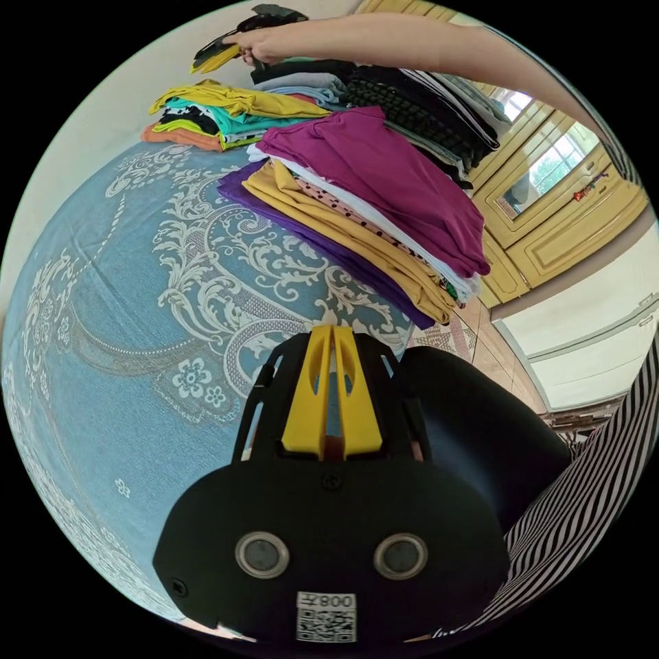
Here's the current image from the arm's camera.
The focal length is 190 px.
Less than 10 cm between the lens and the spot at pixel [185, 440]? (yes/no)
no
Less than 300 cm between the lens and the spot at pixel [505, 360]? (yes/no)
yes
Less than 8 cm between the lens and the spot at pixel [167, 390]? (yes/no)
no
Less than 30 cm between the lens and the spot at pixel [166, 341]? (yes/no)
yes
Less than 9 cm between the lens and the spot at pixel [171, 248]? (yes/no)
no
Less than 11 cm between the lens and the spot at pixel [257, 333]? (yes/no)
no
